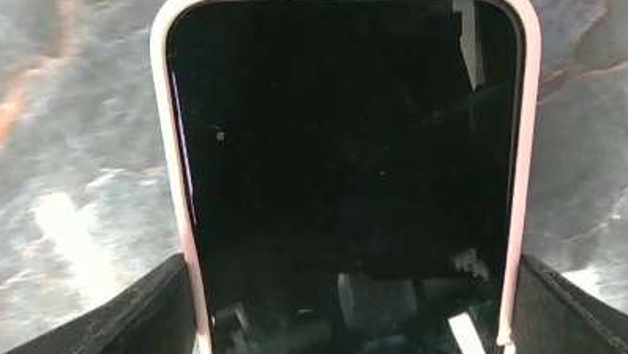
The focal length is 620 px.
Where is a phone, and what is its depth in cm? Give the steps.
Pixel: (347, 112)
Opposite edges: (185, 252), (519, 247)
Span in the image = sqrt((519 - 185)^2 + (252 - 247)^2) = 334 px
Real span ≈ 7.3 cm
Distance from the camera = focal length * real span / span in the image = 620 * 7.3 / 334 = 13.6 cm
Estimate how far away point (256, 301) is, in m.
0.14
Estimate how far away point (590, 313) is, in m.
0.10
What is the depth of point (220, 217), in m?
0.13
